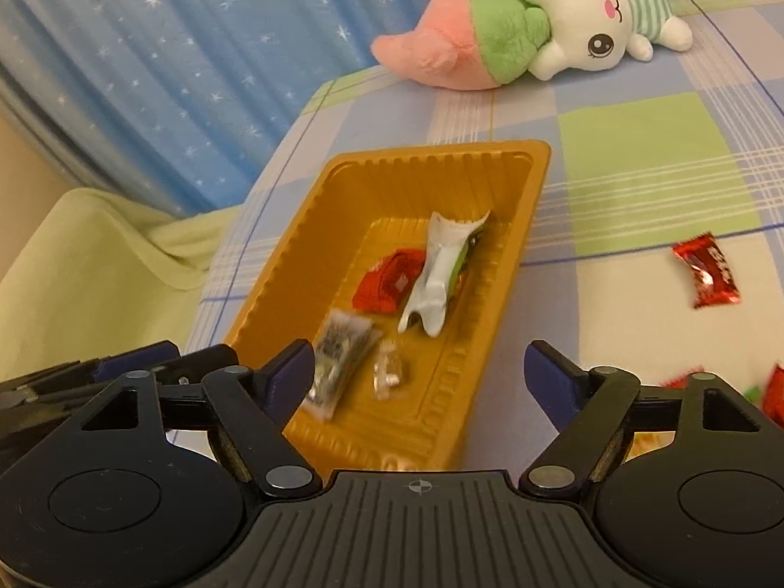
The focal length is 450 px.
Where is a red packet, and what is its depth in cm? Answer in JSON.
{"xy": [391, 285], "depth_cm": 34.5}
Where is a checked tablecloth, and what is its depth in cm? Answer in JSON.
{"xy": [661, 162], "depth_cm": 33.0}
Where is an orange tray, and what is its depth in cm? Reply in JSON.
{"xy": [481, 324], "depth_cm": 24.1}
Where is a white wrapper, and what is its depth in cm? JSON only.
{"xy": [439, 276], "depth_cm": 32.7}
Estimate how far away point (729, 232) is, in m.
0.265
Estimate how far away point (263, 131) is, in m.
0.928
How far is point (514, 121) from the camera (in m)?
0.445
